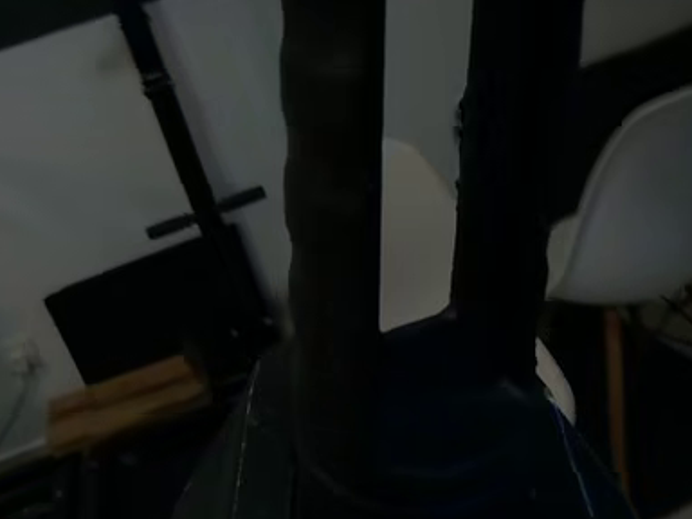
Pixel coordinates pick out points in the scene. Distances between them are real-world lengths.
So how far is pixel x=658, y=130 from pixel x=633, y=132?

~4.3 cm

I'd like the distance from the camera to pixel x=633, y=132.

~99.2 cm

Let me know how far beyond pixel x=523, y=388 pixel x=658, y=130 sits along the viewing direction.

~93.3 cm

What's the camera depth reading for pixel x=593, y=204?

~105.6 cm

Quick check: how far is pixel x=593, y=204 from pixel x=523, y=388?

~104.4 cm

